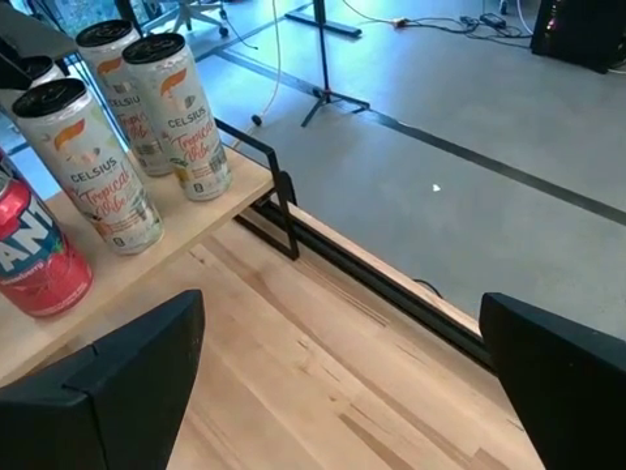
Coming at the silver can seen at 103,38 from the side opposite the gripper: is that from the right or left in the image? left
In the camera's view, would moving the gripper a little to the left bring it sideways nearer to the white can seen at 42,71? yes
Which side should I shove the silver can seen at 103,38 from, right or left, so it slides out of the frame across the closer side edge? right
